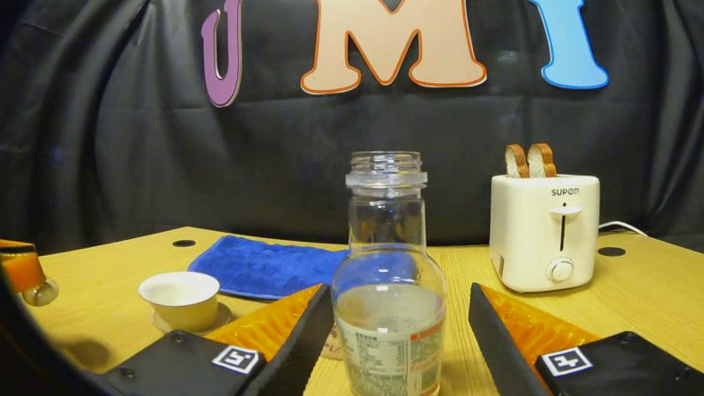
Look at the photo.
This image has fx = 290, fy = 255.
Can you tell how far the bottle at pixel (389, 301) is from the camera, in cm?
around 12.4 cm

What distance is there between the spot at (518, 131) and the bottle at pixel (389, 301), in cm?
around 48.7 cm

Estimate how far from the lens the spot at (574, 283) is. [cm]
around 26.6 cm

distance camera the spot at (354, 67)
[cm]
around 51.0 cm

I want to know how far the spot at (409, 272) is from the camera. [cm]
around 12.6 cm

